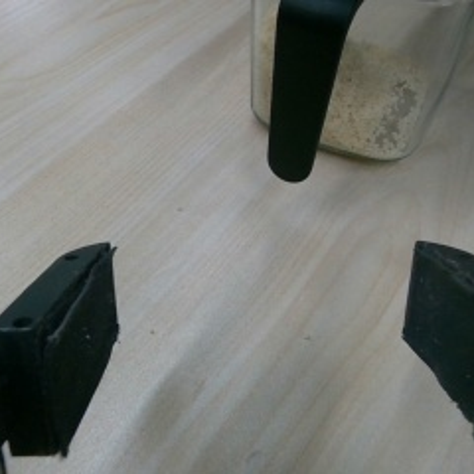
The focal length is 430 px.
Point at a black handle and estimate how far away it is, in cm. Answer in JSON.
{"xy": [315, 20], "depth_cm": 10.7}
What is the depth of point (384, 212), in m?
0.16
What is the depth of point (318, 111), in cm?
12.4
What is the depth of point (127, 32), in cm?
23.6
